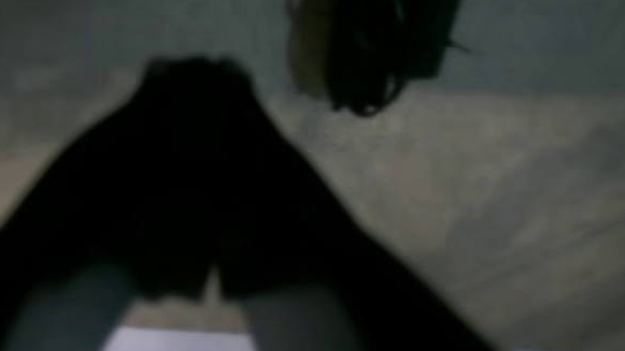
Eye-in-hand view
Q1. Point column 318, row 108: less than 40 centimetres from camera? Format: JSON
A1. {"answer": false}

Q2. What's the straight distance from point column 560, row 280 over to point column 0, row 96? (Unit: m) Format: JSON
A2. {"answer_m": 0.885}

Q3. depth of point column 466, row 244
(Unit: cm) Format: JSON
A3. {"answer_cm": 94.9}

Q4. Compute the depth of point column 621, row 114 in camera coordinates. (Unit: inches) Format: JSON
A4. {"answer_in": 32.0}

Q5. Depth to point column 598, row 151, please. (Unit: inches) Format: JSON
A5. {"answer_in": 33.5}

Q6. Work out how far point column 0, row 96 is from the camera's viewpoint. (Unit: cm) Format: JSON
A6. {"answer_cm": 67.9}

